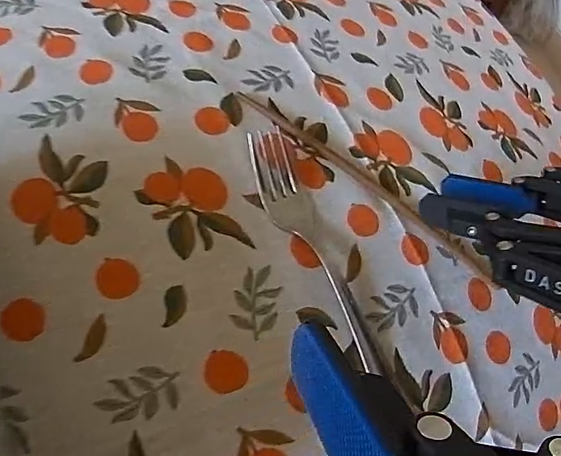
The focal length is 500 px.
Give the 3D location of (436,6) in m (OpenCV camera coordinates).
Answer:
(0.171, -0.214, 0.454)

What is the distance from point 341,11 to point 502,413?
321 mm

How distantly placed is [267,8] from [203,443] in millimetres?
308

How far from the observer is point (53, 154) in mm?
243

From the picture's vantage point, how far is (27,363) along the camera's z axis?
19.1 cm

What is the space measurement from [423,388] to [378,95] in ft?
0.66

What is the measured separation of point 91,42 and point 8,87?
6.5 centimetres

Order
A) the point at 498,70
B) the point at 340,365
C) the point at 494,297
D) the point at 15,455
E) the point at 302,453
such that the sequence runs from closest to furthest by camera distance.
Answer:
the point at 340,365
the point at 15,455
the point at 302,453
the point at 494,297
the point at 498,70

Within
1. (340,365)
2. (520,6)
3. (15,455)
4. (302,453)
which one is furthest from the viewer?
(520,6)

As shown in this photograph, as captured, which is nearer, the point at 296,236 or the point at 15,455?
the point at 15,455

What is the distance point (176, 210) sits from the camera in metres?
0.25

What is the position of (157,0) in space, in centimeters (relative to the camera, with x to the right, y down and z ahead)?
(-8.3, -16.6, 32.7)

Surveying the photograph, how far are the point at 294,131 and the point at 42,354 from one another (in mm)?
192

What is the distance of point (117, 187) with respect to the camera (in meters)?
0.25

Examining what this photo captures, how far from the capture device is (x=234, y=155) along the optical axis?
0.916ft

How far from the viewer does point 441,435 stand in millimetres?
84

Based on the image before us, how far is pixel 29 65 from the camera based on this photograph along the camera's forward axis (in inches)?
10.44

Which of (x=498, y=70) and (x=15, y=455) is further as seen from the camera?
(x=498, y=70)

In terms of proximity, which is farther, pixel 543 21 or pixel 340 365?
pixel 543 21

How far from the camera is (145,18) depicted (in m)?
0.32

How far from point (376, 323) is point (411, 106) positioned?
0.17 meters

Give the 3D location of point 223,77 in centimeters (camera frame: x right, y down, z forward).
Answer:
(-3.4, -9.6, 30.8)

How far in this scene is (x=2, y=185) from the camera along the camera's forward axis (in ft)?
0.74
